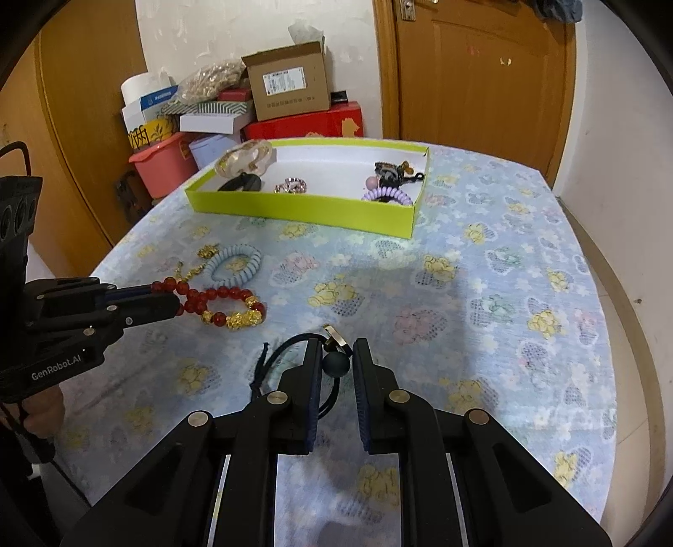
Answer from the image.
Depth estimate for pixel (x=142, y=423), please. 123 mm.
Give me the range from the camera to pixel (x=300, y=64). 574 mm.
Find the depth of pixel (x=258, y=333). 170 mm.
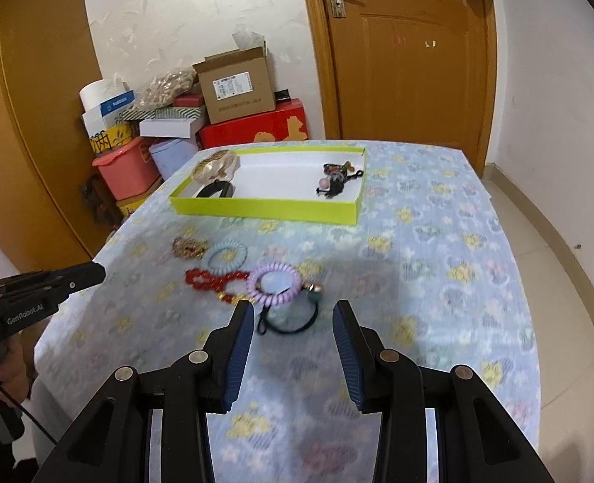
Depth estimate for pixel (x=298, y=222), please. 312 mm.
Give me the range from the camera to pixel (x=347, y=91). 910 mm.
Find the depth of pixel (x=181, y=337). 213 mm.
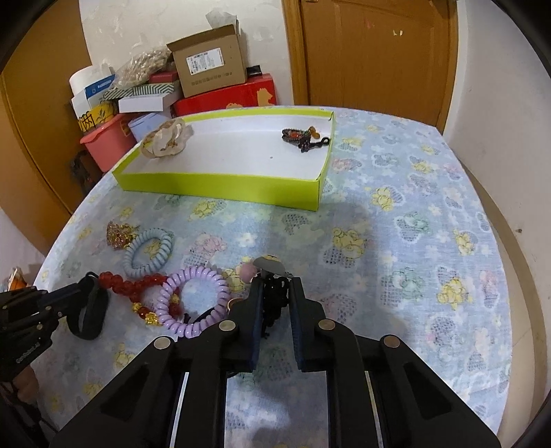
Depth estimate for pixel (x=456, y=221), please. 147 mm.
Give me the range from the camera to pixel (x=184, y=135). 290 mm.
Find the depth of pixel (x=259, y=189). 174 mm.
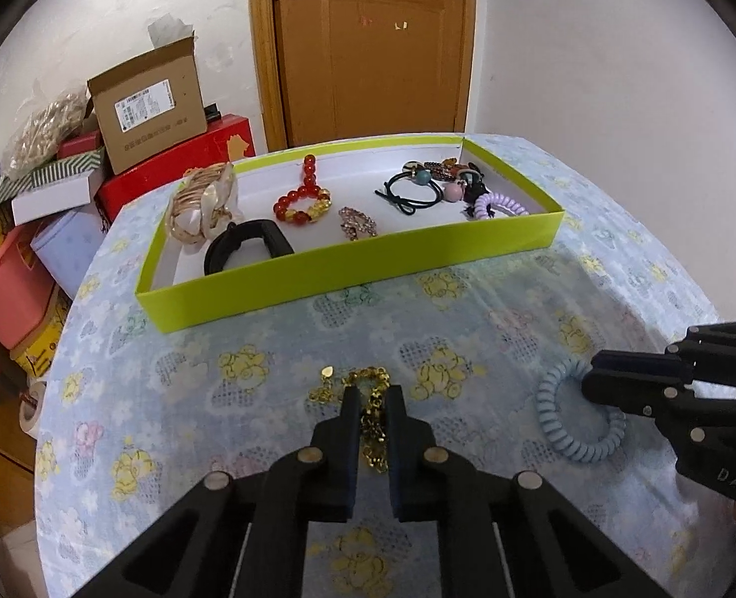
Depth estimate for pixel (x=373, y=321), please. 155 mm.
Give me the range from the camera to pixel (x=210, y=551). 39 mm.
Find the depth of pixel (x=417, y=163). 260 mm.
